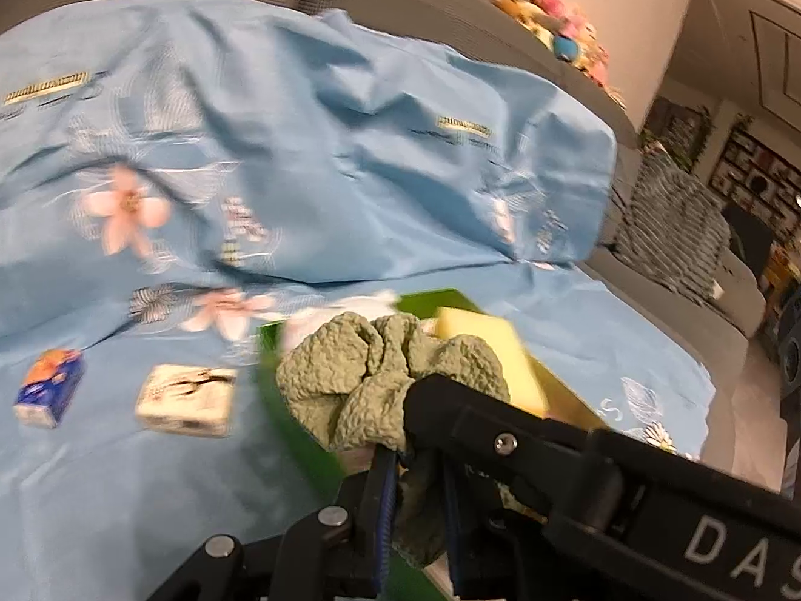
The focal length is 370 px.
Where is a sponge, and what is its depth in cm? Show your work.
Pixel: (498, 332)
Edge pixels: (448, 307), (542, 392)
Size in the image = sqrt((542 - 448)**2 + (392 - 307)**2) = 127 px
True size ~ 9.4 cm
Depth = focal length * true size / size in the image = 370 * 9.4 / 127 = 27.4 cm
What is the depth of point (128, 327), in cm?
29.0
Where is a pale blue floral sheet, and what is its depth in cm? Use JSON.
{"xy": [160, 176], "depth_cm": 24.3}
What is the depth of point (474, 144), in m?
0.450
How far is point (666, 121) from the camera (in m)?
2.912
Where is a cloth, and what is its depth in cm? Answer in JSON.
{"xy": [673, 233], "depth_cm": 98.9}
